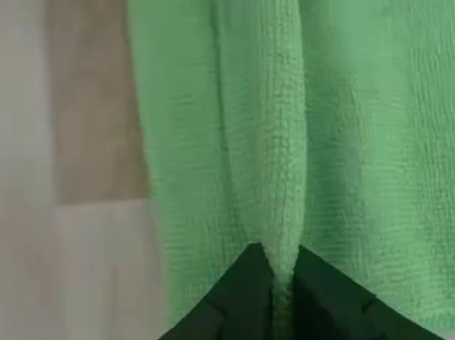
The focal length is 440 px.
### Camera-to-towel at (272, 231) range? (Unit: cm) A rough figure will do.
9

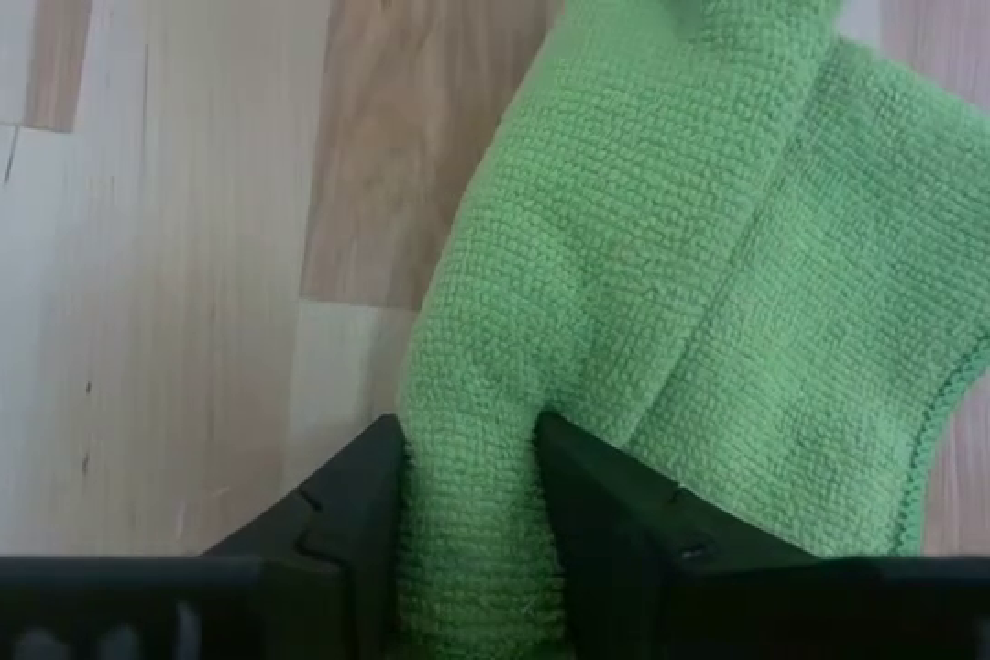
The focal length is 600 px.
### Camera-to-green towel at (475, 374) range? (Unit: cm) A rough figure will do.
9

